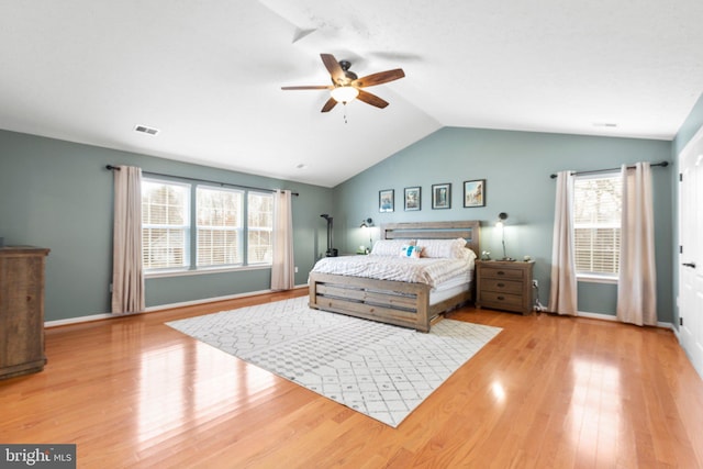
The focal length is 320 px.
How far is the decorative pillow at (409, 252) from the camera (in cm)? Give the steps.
Opposite edges: (401, 250), (421, 253)
True size ≈ 36.9 cm
Size in pixels = √((421 − 401)² + (253 − 250)²) = 20 px
Distance from the camera = focal length × true size ÷ size in pixels = 320 × 36.9 ÷ 20 = 590.4 cm
